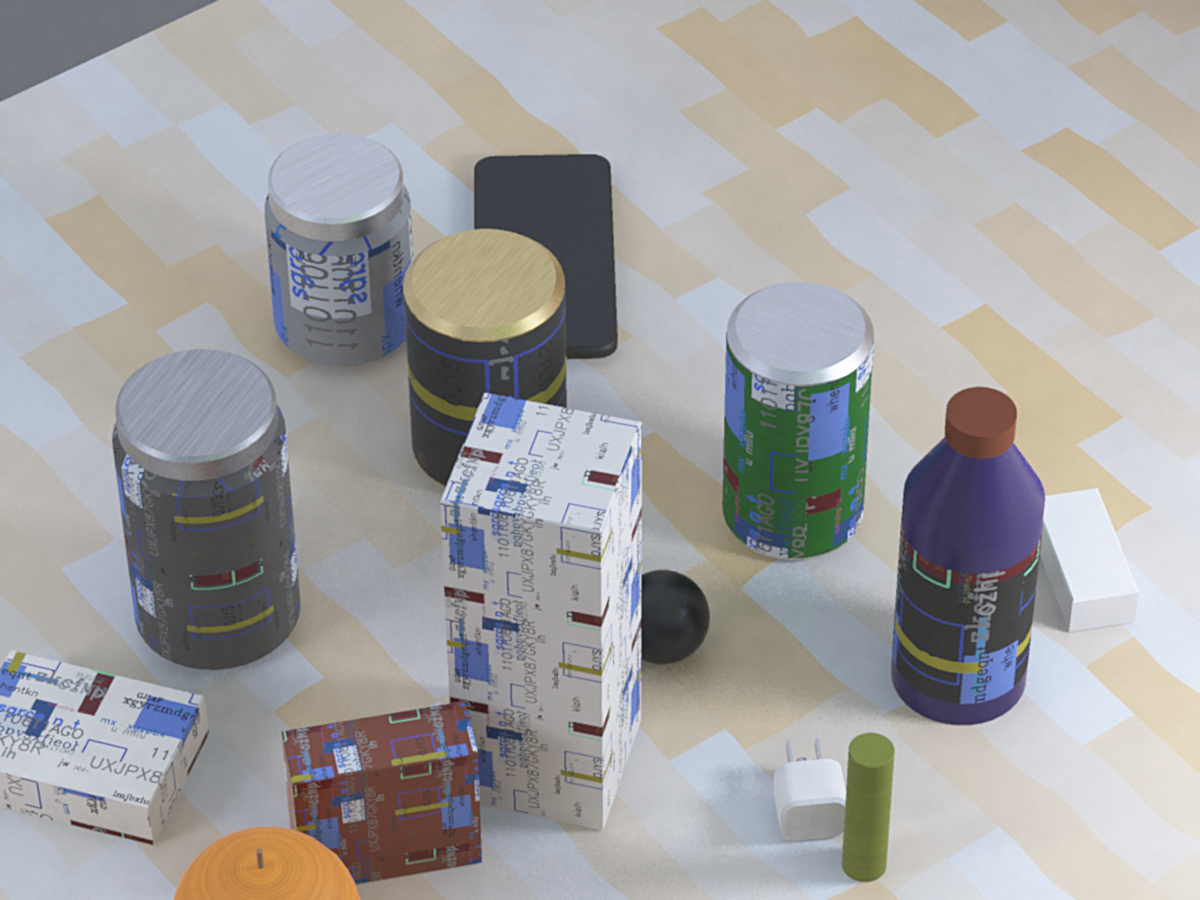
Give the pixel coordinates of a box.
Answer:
(546, 604)

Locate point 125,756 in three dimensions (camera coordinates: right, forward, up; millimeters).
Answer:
(-206, 1773, -133)

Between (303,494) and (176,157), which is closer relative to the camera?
(303,494)

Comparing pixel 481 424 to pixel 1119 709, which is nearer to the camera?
pixel 481 424

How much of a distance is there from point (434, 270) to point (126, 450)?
7.30 inches

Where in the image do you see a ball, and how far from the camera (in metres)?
(671,617), 1.814 metres

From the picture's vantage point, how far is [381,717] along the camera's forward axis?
1.724 meters

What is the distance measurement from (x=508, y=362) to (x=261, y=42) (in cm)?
37.3

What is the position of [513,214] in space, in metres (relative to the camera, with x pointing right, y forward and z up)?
(-0.043, 2.044, 0.118)

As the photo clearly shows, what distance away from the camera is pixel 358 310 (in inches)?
76.68

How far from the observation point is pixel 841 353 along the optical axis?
1810 millimetres

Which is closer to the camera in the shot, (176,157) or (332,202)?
(332,202)

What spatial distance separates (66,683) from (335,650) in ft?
0.414

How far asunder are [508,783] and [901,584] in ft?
0.631

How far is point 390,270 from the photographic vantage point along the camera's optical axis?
6.371 ft

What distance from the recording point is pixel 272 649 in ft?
6.043

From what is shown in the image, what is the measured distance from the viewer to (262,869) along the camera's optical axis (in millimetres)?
1669

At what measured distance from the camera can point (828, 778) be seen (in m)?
1.762

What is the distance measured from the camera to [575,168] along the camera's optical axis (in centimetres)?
206.8
